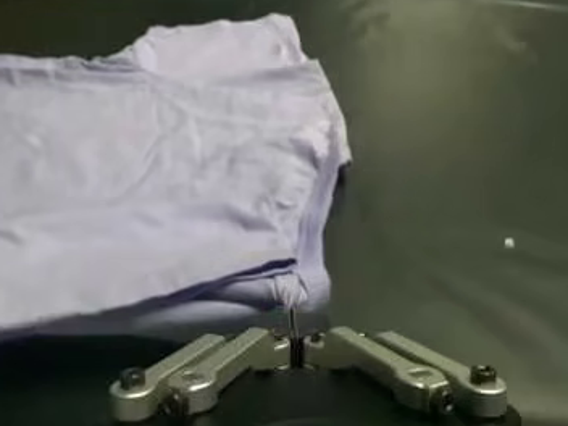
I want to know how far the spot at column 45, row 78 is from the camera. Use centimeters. 40.3 cm
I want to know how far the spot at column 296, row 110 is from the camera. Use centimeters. 36.6 cm
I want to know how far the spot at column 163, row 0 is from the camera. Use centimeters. 55.0 cm
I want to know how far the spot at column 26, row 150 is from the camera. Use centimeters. 34.2 cm
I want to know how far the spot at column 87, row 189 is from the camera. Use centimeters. 31.6 cm
